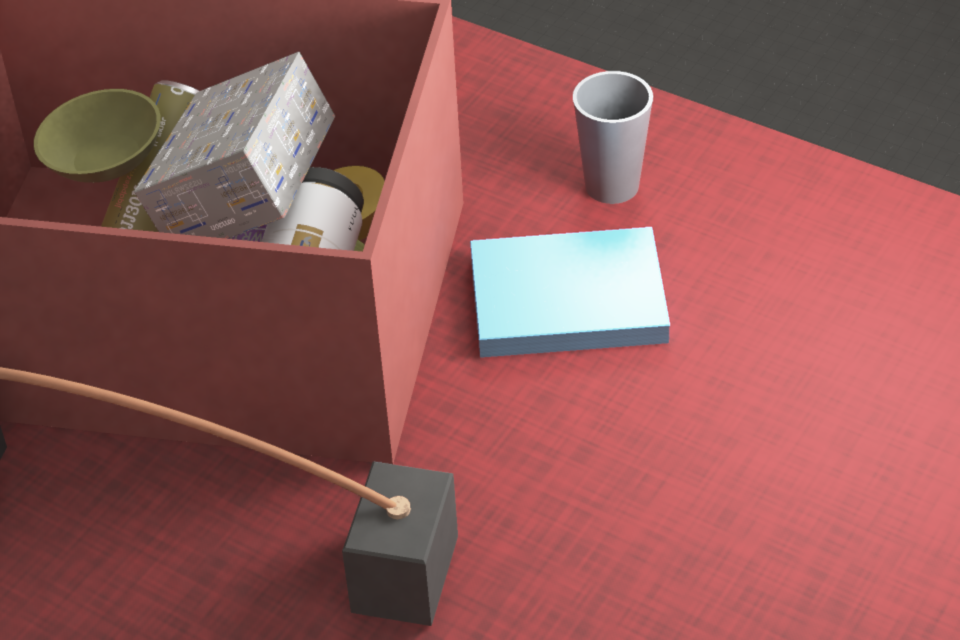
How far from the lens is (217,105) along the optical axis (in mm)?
1571

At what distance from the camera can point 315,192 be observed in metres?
1.527

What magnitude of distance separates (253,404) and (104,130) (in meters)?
0.268

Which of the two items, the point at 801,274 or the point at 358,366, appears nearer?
the point at 358,366

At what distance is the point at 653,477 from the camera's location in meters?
1.553

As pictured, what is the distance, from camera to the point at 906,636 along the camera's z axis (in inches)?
56.79

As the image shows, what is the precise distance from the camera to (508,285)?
5.486ft

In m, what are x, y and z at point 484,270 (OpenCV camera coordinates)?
(0.004, -0.041, 1.685)

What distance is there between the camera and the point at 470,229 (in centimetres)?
175.3

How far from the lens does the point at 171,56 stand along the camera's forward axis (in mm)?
1702

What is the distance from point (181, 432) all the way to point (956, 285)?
644 millimetres

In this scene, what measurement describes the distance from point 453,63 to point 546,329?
0.230 metres

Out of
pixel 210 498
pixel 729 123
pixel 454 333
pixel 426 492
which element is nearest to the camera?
pixel 426 492

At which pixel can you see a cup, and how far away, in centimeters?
(612, 133), 170.0 centimeters

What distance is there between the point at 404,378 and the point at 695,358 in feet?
0.784

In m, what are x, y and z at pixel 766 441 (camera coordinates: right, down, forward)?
(0.221, 0.094, 1.574)

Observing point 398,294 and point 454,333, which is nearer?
point 398,294

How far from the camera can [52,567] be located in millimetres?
1516
